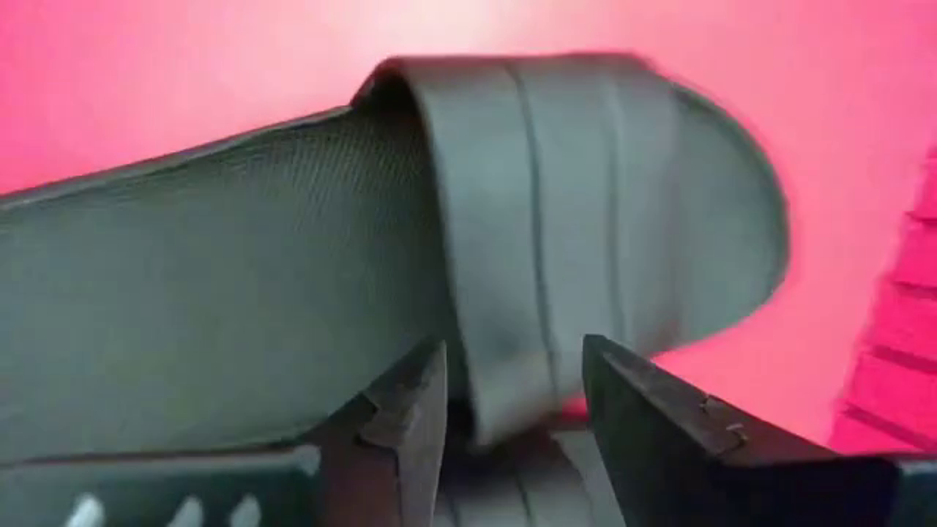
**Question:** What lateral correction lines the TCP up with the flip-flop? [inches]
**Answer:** 0.1 in to the right

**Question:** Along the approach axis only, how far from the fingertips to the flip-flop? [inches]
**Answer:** Around 0.5 in

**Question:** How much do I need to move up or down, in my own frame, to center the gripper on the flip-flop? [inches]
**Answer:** 1.3 in up

